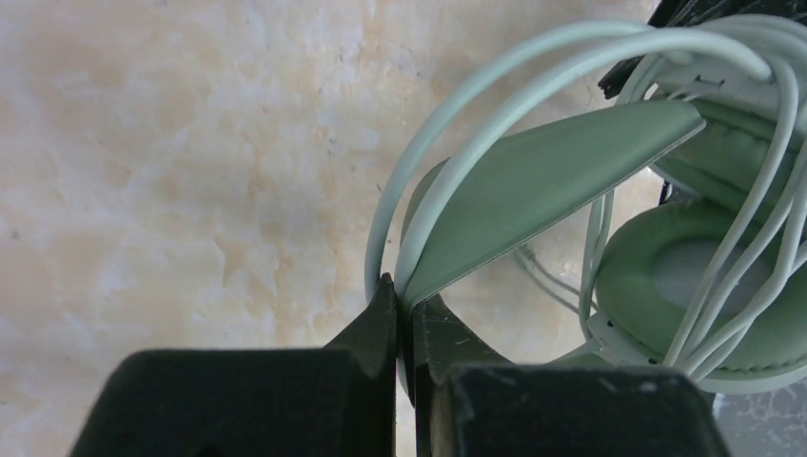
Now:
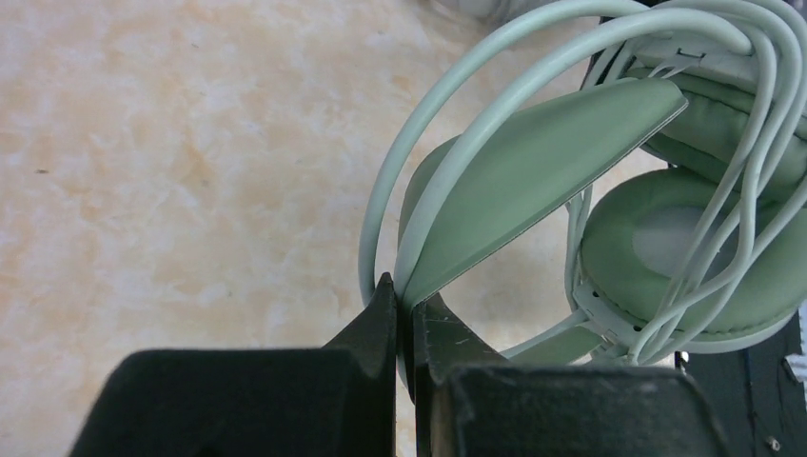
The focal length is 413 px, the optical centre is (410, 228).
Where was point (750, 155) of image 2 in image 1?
moved
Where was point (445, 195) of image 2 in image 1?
moved
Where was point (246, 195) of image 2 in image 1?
[45, 48]
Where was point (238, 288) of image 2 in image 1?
[33, 226]
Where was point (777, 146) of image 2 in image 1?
moved
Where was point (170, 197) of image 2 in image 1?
out of view
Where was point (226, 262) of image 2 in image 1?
[1, 175]
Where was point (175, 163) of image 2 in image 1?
out of view
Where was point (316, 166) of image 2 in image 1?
[196, 18]
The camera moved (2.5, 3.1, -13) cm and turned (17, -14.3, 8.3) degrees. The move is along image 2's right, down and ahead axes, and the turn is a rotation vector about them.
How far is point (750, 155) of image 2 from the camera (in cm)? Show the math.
Match in image 1: it moved, so can't triangulate
Depth ≈ 14.2 cm
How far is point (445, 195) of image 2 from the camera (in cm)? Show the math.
Match in image 1: it moved, so can't triangulate
Depth ≈ 11.3 cm
